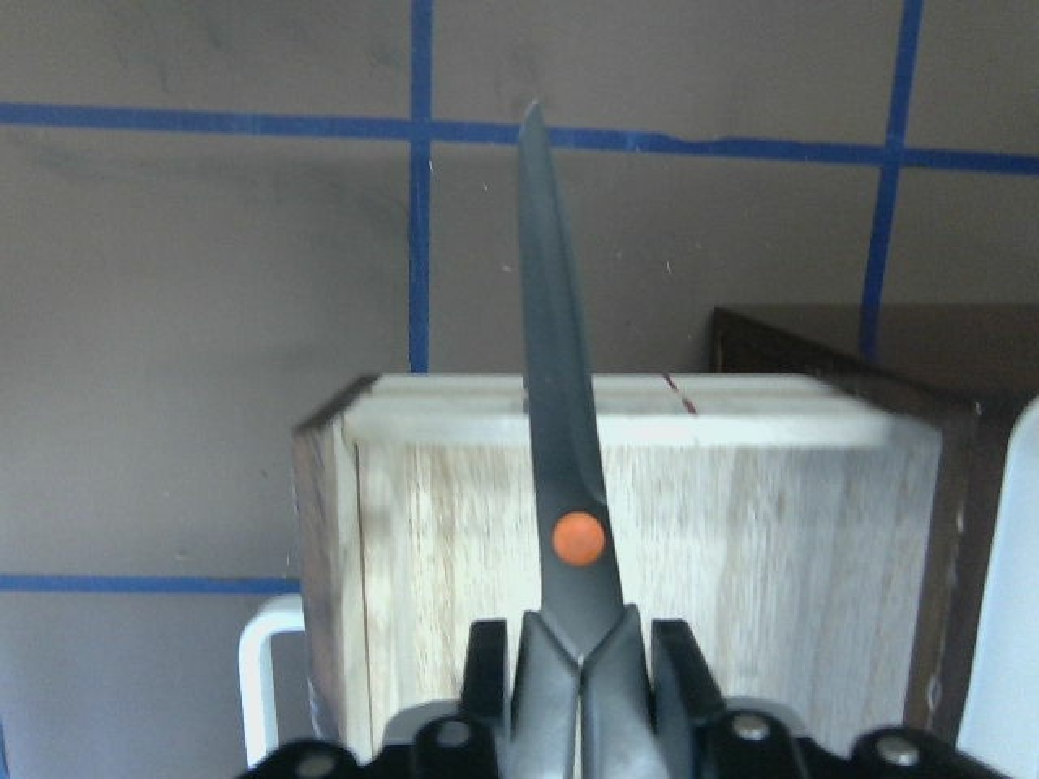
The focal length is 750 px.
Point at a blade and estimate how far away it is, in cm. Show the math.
Position in the image: (582, 604)
Edge pixels: (527, 386), (590, 381)
Size in the image = √((590 - 527)² + (386 - 381)²) = 63 px
Actual size ≈ 1.3 cm
Depth = focal length × actual size / size in the image = 750 × 1.3 / 63 = 15.5 cm
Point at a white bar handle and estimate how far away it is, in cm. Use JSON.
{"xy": [280, 615], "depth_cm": 26.1}
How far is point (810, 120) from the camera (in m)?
0.378
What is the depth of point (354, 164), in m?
0.368
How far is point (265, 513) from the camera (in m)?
0.405
